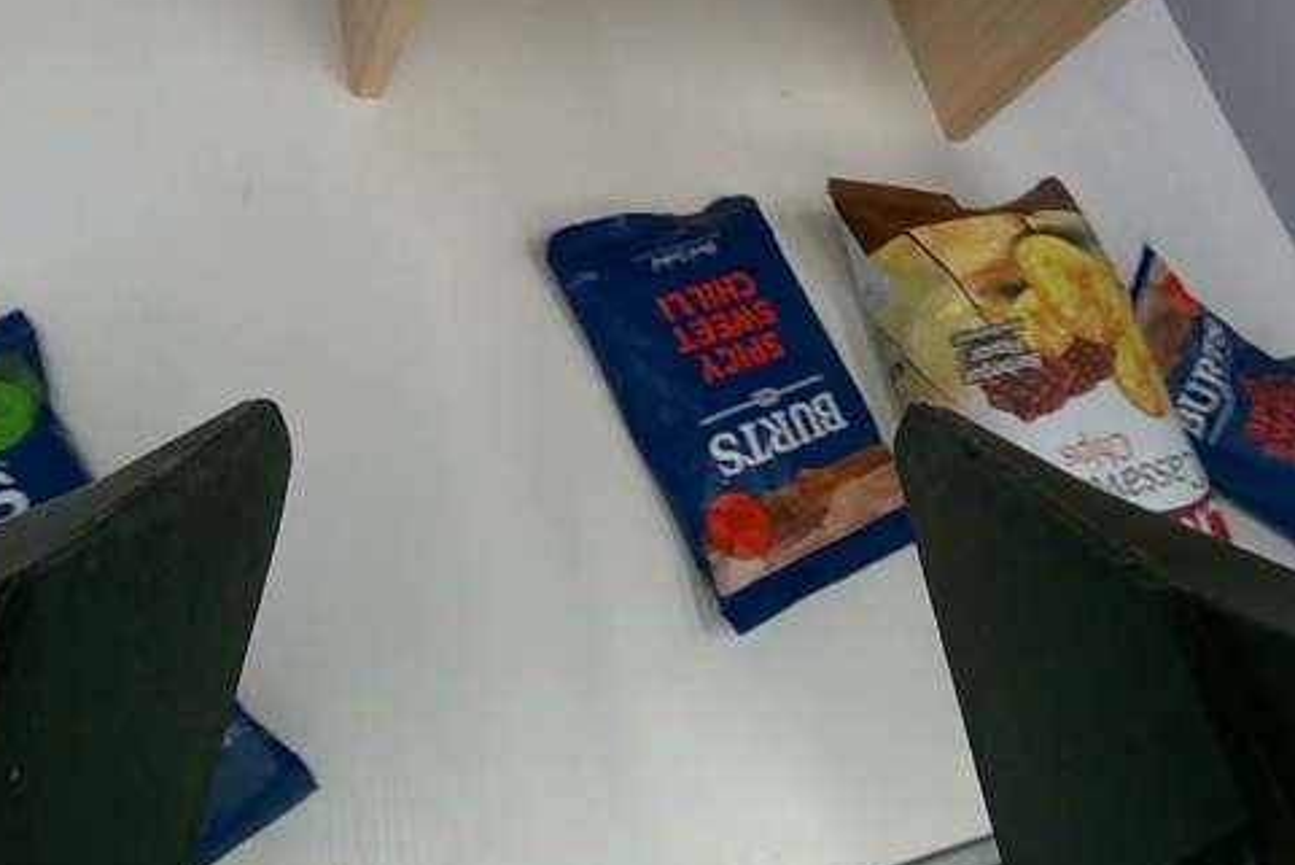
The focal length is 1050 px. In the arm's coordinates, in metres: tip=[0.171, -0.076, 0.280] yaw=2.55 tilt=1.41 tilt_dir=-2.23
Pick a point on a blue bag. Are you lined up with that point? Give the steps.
Blue bag: pixel (744, 408)
Spot straight below the gripper: (286, 708)
Error right in the picture ≈ 0.178 m
Error up in the picture ≈ 0.138 m
Picture right, in the arm's axes = (cos(yaw), sin(yaw)) = (cos(2.55), sin(2.55)) = (-0.830, 0.558)
Picture up, in the arm's axes = (-sin(yaw), cos(yaw)) = (-0.558, -0.830)
Move = error right · picture right + error up · picture up = 0.178 · (-0.830, 0.558) + 0.138 · (-0.558, -0.830) = (-0.225, -0.015) m
New position = tip + move = (0.171, -0.076) + (-0.225, -0.015) = (-0.054, -0.091) m
Distance to move = √((-0.225)² + (-0.015)²) = 0.225 m
Lined up (within 0.02 m)? 0.225 ≥ 0.02, so no
